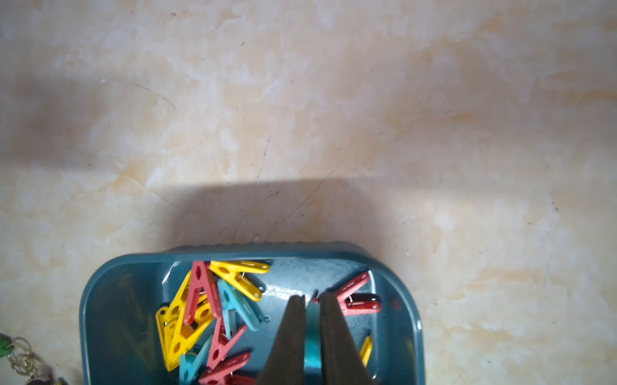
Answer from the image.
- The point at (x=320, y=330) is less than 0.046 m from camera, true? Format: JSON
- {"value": false}
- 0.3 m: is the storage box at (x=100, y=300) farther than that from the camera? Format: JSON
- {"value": false}
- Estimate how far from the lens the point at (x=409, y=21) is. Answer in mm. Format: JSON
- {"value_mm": 188}
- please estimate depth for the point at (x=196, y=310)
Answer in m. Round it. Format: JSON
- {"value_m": 0.20}
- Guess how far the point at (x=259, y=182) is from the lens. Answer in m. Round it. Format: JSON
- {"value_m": 0.21}
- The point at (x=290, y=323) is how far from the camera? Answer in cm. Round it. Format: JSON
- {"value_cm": 7}
